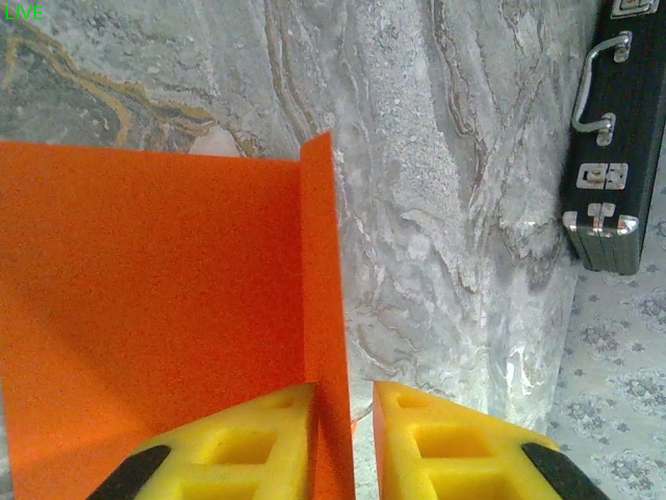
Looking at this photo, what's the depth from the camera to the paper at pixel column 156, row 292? approximately 11.6 centimeters
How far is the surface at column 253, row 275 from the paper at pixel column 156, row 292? approximately 3.2 centimeters
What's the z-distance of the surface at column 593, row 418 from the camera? approximately 59.8 centimeters
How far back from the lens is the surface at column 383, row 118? approximately 18.8 centimeters
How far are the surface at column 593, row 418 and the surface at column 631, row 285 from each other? approximately 20.3 centimeters
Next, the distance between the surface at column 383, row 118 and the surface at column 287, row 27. approximately 6.3 centimeters
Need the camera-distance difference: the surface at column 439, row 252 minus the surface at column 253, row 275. approximately 11.1 centimeters
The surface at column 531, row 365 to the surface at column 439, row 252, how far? approximately 28.0 centimeters
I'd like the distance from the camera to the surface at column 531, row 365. approximately 44.8 centimeters
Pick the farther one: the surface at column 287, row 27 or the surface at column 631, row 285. the surface at column 631, row 285
